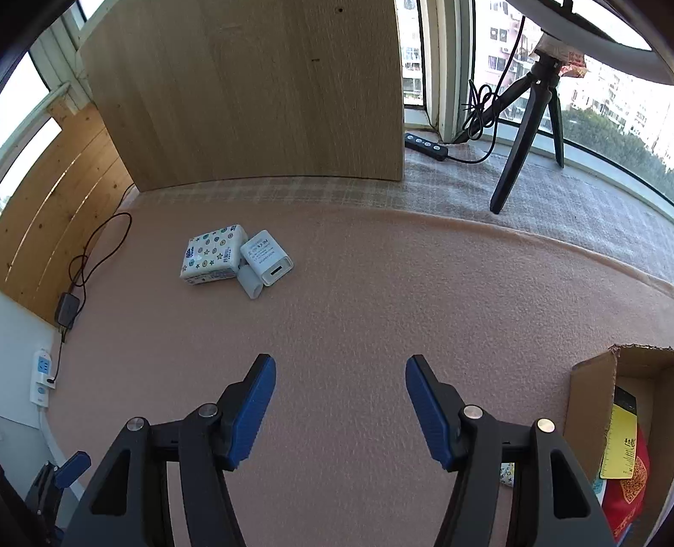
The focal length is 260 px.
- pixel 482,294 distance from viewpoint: 208 millimeters
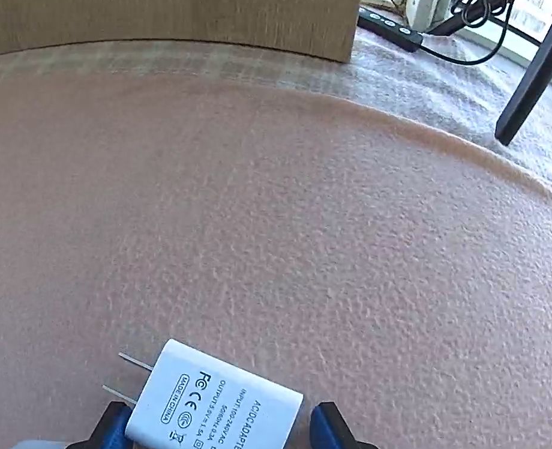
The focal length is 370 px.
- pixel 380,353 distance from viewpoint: 136 millimeters
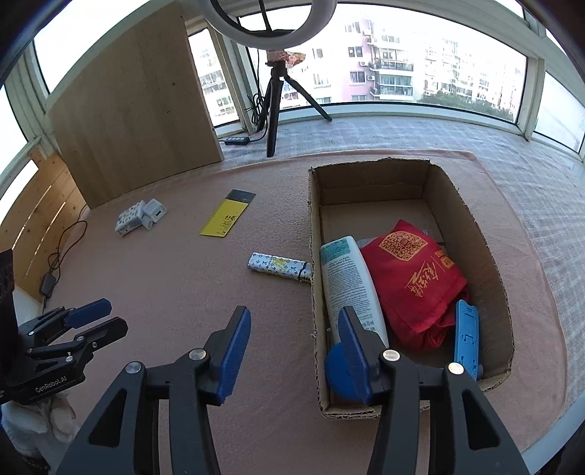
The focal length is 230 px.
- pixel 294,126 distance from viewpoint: 480 millimeters
